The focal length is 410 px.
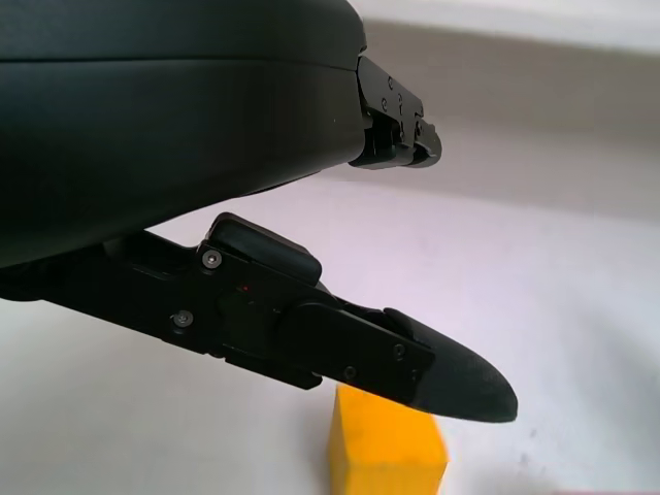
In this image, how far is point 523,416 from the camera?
264mm

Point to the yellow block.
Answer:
(387,447)

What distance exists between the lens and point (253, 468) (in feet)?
0.720

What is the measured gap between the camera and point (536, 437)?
252mm

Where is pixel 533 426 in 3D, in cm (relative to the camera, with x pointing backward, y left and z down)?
(-25.9, -13.2, 11.8)

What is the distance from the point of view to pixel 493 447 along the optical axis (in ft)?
0.798

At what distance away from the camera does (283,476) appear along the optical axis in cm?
21.7

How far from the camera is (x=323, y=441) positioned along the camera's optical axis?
9.27 inches

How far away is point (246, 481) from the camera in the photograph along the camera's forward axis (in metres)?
0.214

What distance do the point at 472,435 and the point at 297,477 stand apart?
111 millimetres

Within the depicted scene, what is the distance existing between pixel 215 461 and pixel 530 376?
22.1 cm

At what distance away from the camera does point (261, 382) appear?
10.49 inches

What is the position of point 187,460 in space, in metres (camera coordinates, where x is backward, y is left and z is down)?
(-0.221, 0.078, 0.119)
